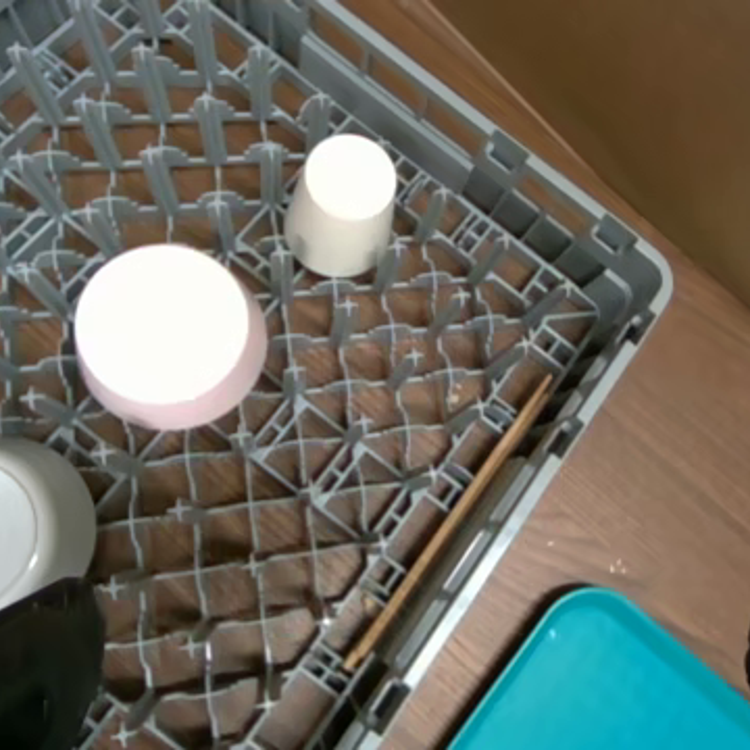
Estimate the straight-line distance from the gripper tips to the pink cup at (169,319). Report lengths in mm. 348
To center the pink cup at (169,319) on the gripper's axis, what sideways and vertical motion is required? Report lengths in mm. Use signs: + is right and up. -153, -74
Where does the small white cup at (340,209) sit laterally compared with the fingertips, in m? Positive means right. -0.054
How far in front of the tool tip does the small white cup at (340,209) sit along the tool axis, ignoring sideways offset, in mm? 350
